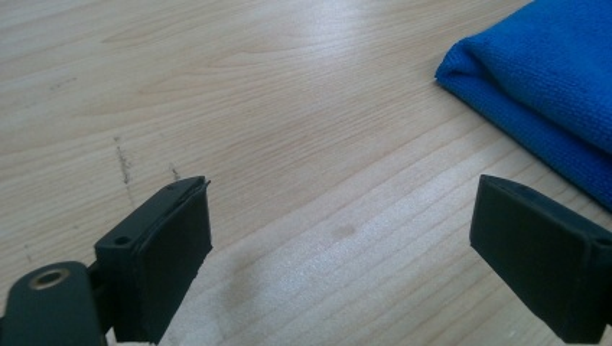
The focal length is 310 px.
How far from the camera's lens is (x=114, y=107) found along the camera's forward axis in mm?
166

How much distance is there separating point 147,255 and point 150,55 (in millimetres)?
164

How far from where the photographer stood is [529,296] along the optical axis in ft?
0.244

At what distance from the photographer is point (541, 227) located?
0.070 m

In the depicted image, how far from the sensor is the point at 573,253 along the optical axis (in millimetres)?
63

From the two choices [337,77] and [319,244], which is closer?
[319,244]

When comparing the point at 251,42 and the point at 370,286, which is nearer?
the point at 370,286

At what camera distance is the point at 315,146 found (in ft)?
0.498

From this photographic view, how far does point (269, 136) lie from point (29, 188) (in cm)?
11.2

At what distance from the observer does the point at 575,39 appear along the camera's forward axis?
14.7cm

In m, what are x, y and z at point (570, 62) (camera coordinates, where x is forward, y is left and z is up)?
(0.135, -0.115, 0.048)

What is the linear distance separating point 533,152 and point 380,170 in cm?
7.3

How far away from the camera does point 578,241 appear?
62 mm

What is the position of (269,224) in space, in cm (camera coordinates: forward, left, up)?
(13.2, 1.6, -2.2)

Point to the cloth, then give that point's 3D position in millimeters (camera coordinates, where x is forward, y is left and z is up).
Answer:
[539, 87], at (134, -100, 37)

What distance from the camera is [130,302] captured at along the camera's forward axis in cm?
6.0

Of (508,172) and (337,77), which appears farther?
(337,77)

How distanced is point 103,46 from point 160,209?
172 millimetres
